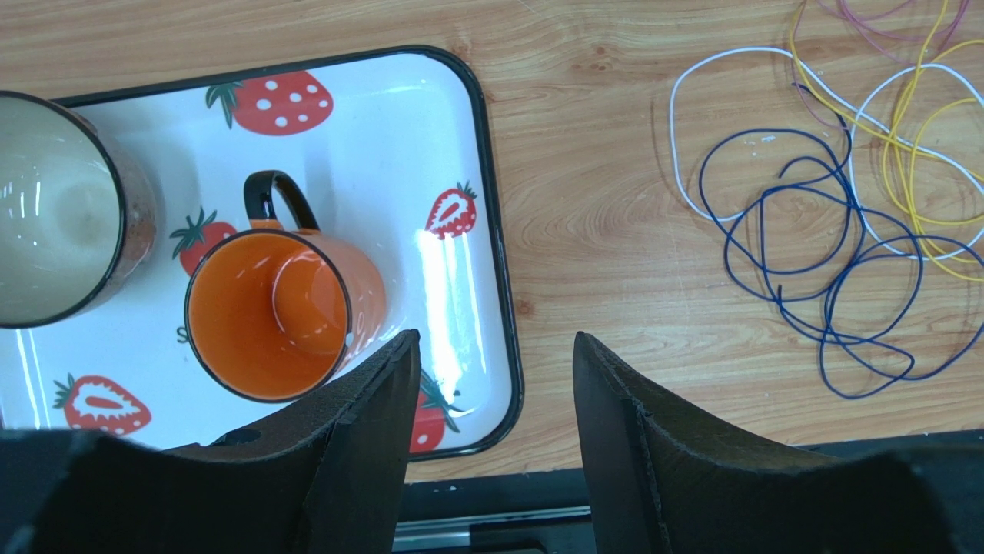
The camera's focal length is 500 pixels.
**Were the larger dark-rimmed cup at 51,220 dragged directly away from the gripper, would it drift left or right in this view?**
left

**If the gripper visits the orange mug at 272,312 and then comes home, is the outward part of the trip rightward as seen from the wrist camera?**
no

**From the viewpoint of someone standing in front of the camera but facing toward the lens, on which side, right or left, does the orange mug at 272,312 sit relative to the larger dark-rimmed cup at 51,220?**
left

